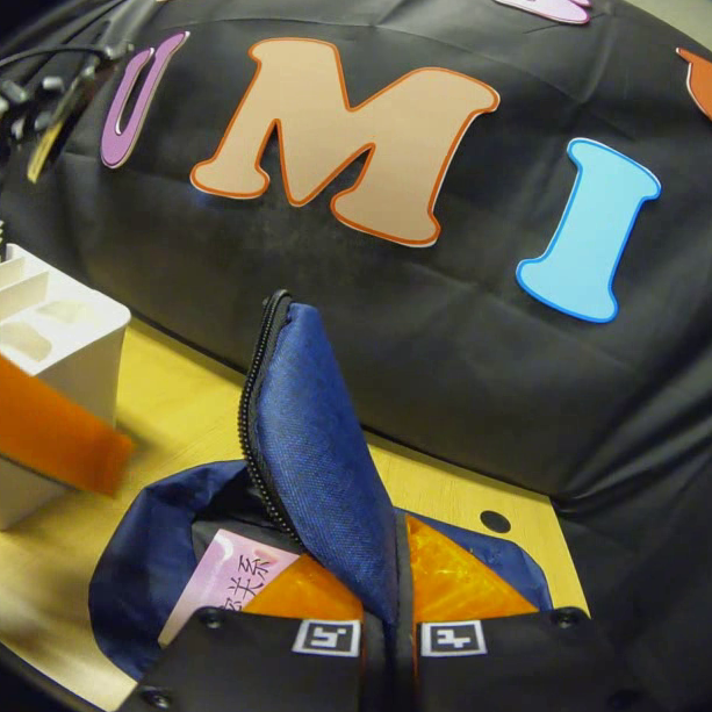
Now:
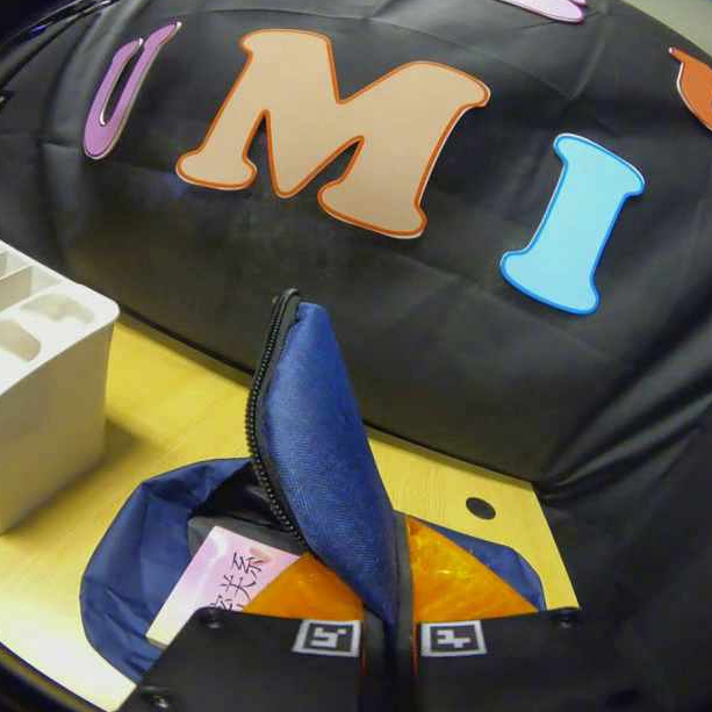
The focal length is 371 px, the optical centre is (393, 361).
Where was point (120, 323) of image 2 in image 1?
[133, 329]
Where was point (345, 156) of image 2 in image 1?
[357, 163]
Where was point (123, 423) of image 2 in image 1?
[136, 428]
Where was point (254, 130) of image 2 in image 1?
[266, 139]
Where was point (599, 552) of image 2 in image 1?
[617, 566]
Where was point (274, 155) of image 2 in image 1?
[287, 163]
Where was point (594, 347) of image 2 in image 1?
[613, 357]
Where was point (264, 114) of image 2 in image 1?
[275, 122]
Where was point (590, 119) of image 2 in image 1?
[603, 122]
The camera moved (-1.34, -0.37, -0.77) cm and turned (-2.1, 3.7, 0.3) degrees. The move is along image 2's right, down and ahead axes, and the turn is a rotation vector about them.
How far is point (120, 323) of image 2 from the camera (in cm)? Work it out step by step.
Same point in image 1: (133, 329)
Lens distortion: too large to triangulate
Depth ≈ 59.1 cm
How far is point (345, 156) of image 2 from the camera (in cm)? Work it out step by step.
Same point in image 1: (357, 163)
Lens distortion: too large to triangulate
Depth ≈ 44.1 cm
